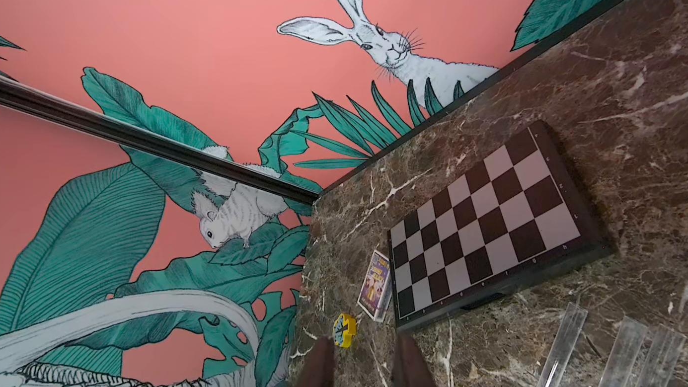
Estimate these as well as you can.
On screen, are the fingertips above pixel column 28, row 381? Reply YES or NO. YES.
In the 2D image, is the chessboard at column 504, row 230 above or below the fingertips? In the 2D image, the chessboard at column 504, row 230 is above the fingertips.
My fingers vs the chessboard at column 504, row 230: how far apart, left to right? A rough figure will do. Measured sideways from the fingers, the position of the chessboard is 15 centimeters to the right.
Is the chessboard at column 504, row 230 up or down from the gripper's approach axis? In the end effector's frame, pointing straight at the chessboard at column 504, row 230 requires the gripper to move down.
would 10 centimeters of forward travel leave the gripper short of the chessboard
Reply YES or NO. YES
